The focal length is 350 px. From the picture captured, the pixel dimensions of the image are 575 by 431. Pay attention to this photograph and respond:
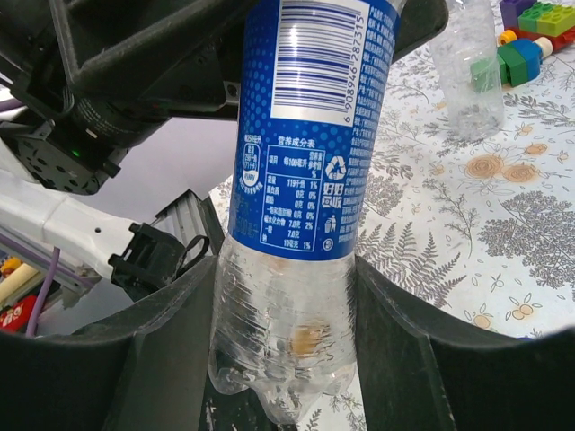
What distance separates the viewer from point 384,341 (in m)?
0.092

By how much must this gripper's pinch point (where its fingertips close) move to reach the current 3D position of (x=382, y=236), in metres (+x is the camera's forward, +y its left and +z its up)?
(0.280, -0.116, -0.002)

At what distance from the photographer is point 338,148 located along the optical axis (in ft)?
0.337

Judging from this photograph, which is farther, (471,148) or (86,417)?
(471,148)

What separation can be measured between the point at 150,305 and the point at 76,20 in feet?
0.298

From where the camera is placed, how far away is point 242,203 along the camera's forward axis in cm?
11.3

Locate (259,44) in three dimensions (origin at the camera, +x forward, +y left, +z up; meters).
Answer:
(0.101, 0.008, 0.051)

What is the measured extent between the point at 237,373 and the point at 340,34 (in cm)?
11.4

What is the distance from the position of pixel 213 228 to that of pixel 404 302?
56.2 cm

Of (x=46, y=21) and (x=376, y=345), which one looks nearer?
(x=376, y=345)

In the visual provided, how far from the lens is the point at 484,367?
0.047m

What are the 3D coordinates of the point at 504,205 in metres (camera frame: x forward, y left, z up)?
(0.373, -0.231, 0.015)

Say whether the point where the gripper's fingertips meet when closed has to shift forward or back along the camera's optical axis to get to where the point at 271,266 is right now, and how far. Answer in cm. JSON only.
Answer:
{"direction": "back", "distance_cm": 3.8}

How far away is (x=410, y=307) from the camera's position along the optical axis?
0.091 metres

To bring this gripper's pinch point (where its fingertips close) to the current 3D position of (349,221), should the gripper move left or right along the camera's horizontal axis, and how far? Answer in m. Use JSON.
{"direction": "right", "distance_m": 0.021}

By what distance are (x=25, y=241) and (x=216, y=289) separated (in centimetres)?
66.2

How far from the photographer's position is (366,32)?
3.85 inches

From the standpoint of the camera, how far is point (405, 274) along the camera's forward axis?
0.380 metres

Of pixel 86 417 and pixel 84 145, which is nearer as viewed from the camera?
pixel 86 417

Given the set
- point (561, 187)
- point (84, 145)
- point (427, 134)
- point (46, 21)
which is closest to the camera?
point (46, 21)

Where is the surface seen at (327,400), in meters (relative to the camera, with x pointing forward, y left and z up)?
(0.335, -0.038, -0.173)

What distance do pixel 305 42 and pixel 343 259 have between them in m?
0.067

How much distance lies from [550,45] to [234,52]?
20.08 inches

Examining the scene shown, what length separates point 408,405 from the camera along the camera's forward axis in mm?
74

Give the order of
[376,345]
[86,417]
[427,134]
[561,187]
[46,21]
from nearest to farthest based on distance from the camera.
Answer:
[86,417], [376,345], [46,21], [561,187], [427,134]

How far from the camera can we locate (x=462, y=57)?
1.232ft

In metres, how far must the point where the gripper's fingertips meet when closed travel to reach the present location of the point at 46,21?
0.172
